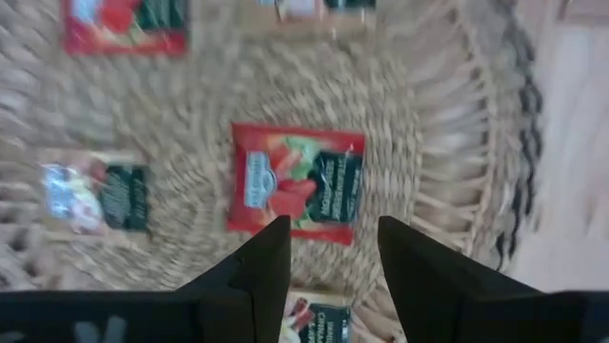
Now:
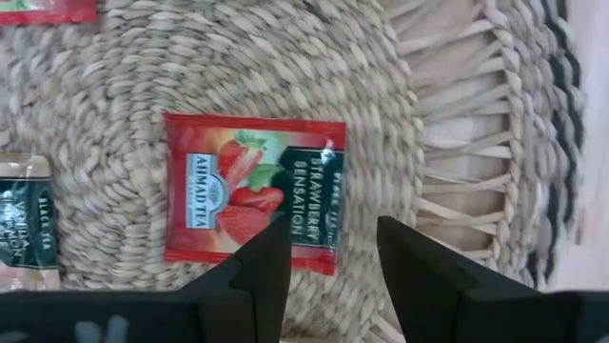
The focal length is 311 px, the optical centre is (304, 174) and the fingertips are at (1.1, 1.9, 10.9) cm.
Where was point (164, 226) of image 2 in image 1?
[226, 204]
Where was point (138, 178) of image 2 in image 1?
[208, 168]
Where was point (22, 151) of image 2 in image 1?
[124, 146]
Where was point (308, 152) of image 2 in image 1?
[336, 154]
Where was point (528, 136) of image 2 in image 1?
[501, 149]
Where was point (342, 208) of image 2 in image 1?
[359, 196]
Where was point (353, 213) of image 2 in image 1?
[367, 200]
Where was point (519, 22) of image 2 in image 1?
[497, 63]
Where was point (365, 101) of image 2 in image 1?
[380, 118]
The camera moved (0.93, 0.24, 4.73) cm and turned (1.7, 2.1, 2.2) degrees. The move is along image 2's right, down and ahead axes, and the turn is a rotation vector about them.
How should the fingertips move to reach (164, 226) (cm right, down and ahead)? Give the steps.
In image 1: (226, 204)
Lens distortion: small
Corrected for the turn = (226, 204) rotated by (-1.7, -2.1, -2.2) degrees = (215, 217)
Parallax in x = 215 − 164 = 51 px
Pixels from centre = 215 − 304 = -89 px
Depth = (focal length × move right − pixels from centre × move ahead) / parallax = (311 × 0.93 − (-89) × 4.73) / 51 = (289.23 − (-420.97)) / 51 = 710.2 / 51 = 13.9 cm
Right of the camera = (x − centre x) × depth / focal length = (164 − 304) × 13.9 / 311 = -6.3 cm
Down from the camera = (y − centre y) × depth / focal length = (226 − 174) × 13.9 / 311 = 2.3 cm
From the fingertips = (right, down, depth) − fingertips = (-6.3, 2.3, 13.9) − (1.1, 1.9, 10.9) = (-7.4, 0.4, 3.0) cm
Would the fingertips close on that exact spot? no
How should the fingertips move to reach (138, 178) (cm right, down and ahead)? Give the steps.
In image 1: (208, 168)
Lens distortion: small
Corrected for the turn = (208, 168) rotated by (-1.7, -2.1, -2.2) degrees = (195, 181)
Parallax in x = 195 − 138 = 57 px
Pixels from centre = 195 − 304 = -109 px
Depth = (focal length × move right − pixels from centre × move ahead) / parallax = (311 × 0.93 − (-109) × 4.73) / 57 = (289.23 − (-515.57)) / 57 = 804.8 / 57 = 14.1 cm
Right of the camera = (x − centre x) × depth / focal length = (138 − 304) × 14.1 / 311 = -7.5 cm
Down from the camera = (y − centre y) × depth / focal length = (178 − 174) × 14.1 / 311 = 0.2 cm
From the fingertips = (right, down, depth) − fingertips = (-7.5, 0.2, 14.1) − (1.1, 1.9, 10.9) = (-8.6, -1.7, 3.2) cm
Would the fingertips close on that exact spot? no
